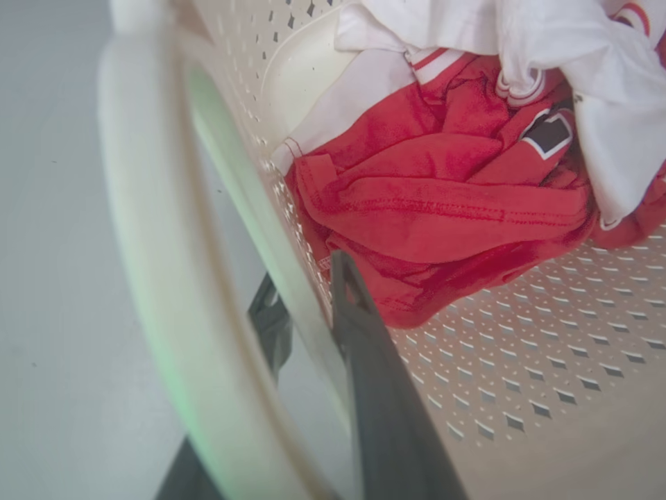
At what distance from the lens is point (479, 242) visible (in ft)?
0.58

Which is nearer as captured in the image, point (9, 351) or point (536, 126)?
point (536, 126)

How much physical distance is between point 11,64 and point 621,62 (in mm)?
346

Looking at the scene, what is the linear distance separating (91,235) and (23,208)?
42mm

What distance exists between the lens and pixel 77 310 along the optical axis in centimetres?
22.1

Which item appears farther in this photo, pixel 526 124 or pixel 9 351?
pixel 9 351

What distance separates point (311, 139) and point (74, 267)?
175 millimetres

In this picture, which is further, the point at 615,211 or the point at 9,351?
the point at 9,351

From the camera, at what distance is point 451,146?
0.18 meters

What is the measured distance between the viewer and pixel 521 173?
173mm

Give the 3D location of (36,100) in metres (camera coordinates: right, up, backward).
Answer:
(-0.185, 0.093, -0.196)

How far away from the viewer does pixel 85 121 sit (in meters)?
0.20

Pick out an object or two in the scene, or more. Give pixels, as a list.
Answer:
- white loop handle [157,243]

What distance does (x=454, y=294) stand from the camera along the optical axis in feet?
0.64

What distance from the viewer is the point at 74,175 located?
7.89 inches

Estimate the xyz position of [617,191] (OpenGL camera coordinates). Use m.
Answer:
(0.142, 0.029, -0.168)

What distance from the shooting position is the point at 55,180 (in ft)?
0.65
